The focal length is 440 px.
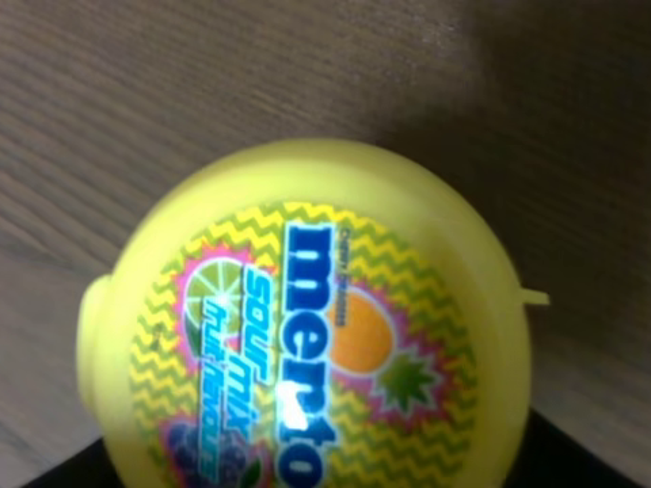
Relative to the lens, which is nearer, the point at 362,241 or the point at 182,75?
the point at 362,241

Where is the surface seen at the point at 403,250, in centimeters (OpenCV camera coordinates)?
(1.1, 0.1, 6.0)

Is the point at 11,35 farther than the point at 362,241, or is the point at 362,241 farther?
the point at 11,35

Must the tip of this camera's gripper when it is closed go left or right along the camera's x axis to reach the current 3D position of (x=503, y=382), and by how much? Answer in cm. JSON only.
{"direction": "right", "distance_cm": 2.4}

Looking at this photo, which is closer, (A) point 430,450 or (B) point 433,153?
(A) point 430,450

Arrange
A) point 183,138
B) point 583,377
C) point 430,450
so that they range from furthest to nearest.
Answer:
point 183,138 > point 583,377 > point 430,450

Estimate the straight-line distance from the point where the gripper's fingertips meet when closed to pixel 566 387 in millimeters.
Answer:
77

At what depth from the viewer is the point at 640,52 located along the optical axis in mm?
126

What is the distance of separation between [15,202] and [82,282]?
0.040 metres

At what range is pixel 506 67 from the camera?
0.132 metres

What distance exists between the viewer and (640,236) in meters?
0.125

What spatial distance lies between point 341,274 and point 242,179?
20mm

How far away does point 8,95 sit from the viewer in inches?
6.40

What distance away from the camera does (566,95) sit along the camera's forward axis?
0.424 feet

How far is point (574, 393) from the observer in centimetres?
12.7

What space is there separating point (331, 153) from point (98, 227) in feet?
0.397

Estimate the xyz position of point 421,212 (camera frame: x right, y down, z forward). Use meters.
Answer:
(0.013, -0.004, 0.062)

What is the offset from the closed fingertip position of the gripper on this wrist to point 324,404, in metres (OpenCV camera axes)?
(-0.001, -0.012, -0.036)

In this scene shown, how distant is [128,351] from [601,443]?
0.433 feet

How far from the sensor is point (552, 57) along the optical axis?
0.130 m

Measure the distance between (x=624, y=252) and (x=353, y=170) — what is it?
10.5 cm

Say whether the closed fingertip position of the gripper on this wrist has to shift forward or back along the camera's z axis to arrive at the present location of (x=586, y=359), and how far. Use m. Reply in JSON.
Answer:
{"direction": "forward", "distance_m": 0.031}

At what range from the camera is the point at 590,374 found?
0.126 metres

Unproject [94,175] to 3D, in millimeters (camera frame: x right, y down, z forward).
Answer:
(-81, -24, 156)

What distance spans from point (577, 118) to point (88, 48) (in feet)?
0.539

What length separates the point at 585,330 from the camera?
12.7cm

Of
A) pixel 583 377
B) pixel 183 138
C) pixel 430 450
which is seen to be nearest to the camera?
pixel 430 450
